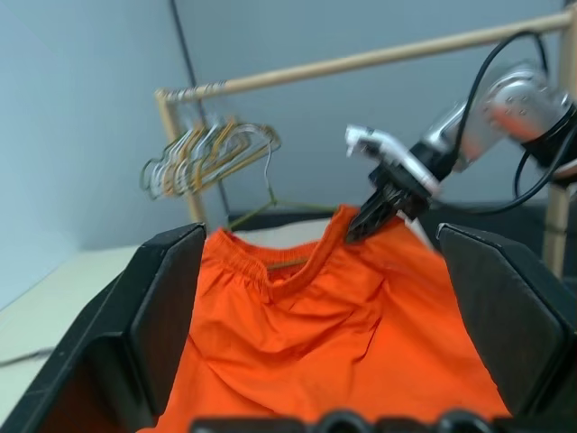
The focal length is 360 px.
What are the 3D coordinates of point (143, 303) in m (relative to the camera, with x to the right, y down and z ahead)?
(-0.027, 0.016, 0.066)

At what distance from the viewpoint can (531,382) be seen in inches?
2.64

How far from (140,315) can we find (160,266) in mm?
12

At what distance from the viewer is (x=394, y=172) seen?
359 millimetres

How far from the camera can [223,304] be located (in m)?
0.409

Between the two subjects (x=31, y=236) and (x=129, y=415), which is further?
(x=31, y=236)

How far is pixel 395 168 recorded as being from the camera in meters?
0.361

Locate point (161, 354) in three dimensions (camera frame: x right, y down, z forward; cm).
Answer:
(-2.6, 2.8, 7.1)

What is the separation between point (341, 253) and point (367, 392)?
0.503 ft

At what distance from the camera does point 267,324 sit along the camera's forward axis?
0.407m

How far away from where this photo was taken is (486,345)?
8.2cm

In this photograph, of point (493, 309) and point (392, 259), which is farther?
point (392, 259)

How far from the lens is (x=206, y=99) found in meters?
0.785

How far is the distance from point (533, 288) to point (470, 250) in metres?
0.024

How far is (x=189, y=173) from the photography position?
73.9 centimetres

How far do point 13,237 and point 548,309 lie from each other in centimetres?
89.8

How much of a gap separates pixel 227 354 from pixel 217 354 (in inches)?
0.43

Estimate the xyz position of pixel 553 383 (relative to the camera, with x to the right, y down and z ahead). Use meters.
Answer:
(0.048, 0.030, 0.064)

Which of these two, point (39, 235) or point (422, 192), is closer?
point (422, 192)

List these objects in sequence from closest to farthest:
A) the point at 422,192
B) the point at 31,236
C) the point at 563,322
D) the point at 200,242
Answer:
the point at 563,322
the point at 200,242
the point at 422,192
the point at 31,236

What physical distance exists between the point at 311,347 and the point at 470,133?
0.277m

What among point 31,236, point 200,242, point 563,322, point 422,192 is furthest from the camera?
point 31,236

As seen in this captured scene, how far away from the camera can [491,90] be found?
32.7 cm
